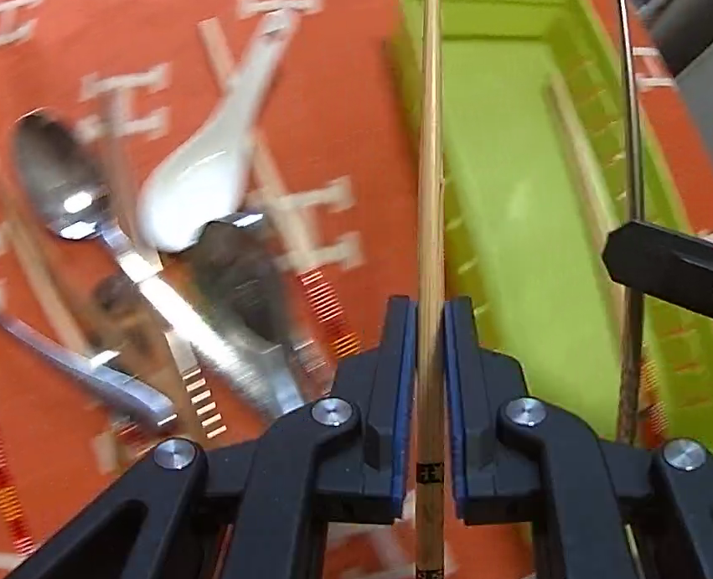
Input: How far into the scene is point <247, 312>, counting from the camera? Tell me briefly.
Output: Point <247, 312> appears at a camera distance of 22.2 cm.
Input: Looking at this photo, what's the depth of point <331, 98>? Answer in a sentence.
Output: The estimated depth of point <331, 98> from the camera is 25.5 cm.
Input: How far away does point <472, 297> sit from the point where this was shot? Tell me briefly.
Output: The camera's distance to point <472, 297> comes out to 21.9 cm.
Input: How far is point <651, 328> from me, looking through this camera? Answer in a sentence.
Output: From where the picture was taken, point <651, 328> is about 25.0 cm away.
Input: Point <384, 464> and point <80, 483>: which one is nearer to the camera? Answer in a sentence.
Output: Of point <384, 464> and point <80, 483>, the one in front from the camera's view is point <384, 464>.
